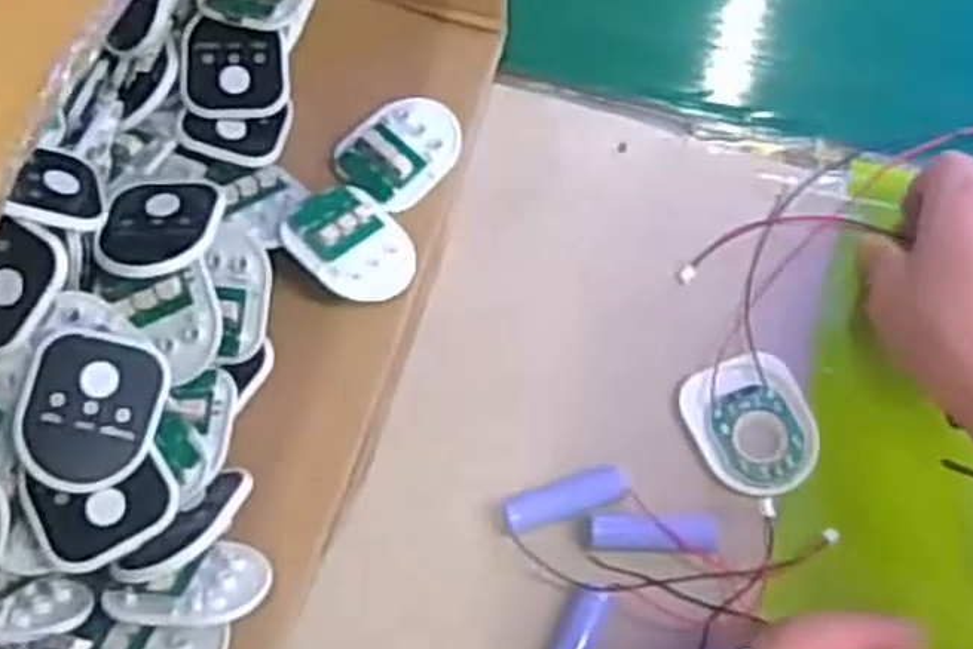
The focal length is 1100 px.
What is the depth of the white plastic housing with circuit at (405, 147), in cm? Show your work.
Edges: (445, 105), (361, 190)
Real span ≈ 5.6 cm
Apparent span = √((445 - 361)² + (190 - 105)²) = 120 px
Distance from the camera = focal length × real span / apparent span = 1100 × 5.6 / 120 = 51.3 cm
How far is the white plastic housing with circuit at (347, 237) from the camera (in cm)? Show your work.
Edges: (304, 199), (400, 295)
Real span ≈ 5.9 cm
Apparent span = √((400 - 304)² + (295 - 199)²) = 136 px
Distance from the camera = focal length × real span / apparent span = 1100 × 5.9 / 136 = 47.7 cm
